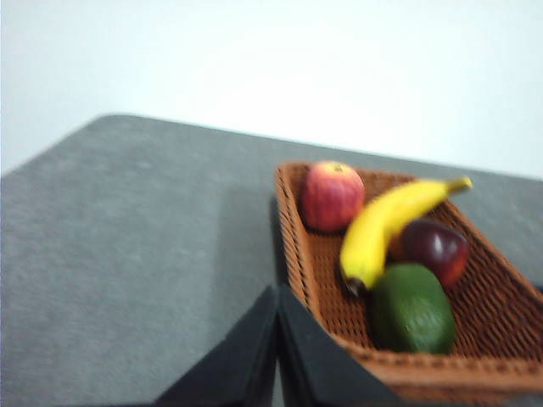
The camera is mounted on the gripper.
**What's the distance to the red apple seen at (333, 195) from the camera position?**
0.397 m

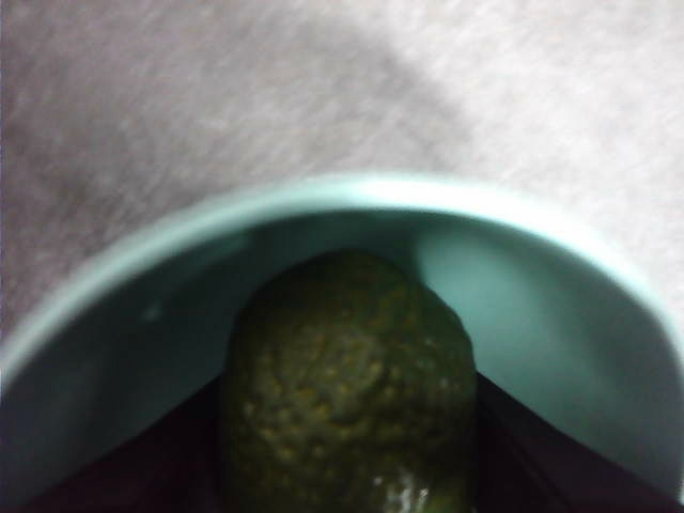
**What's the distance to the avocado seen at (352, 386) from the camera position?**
0.073 m

